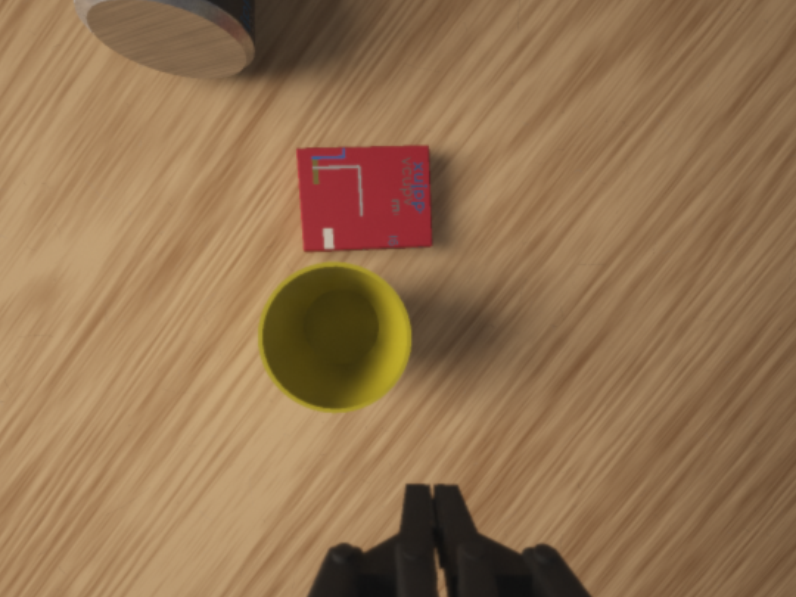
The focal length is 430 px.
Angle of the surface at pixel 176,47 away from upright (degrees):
0
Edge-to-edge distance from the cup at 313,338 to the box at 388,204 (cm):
1.8
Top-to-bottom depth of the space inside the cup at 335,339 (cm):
6.0
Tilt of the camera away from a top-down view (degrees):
5
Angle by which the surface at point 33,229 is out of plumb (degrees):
90
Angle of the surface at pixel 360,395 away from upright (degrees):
7
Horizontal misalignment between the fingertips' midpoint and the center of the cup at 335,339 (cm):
5.0
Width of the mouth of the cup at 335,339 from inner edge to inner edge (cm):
6.7
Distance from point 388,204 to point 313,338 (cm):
9.0
